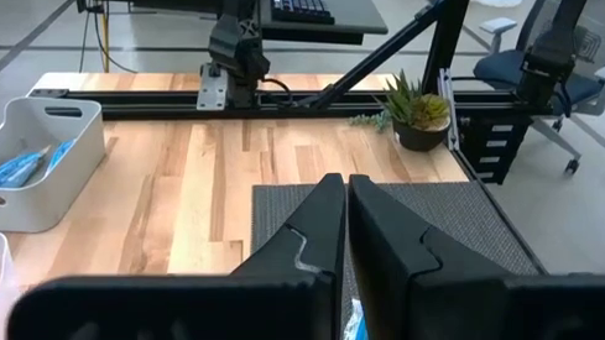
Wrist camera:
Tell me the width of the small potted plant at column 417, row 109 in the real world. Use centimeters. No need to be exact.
Approximately 12cm
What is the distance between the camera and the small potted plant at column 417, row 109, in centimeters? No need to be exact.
Approximately 67cm
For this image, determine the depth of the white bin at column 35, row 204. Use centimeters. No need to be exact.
Approximately 47cm
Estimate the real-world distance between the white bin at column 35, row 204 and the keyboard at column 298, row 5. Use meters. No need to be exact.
Approximately 0.75m
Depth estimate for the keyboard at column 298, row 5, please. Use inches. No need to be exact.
Approximately 41in
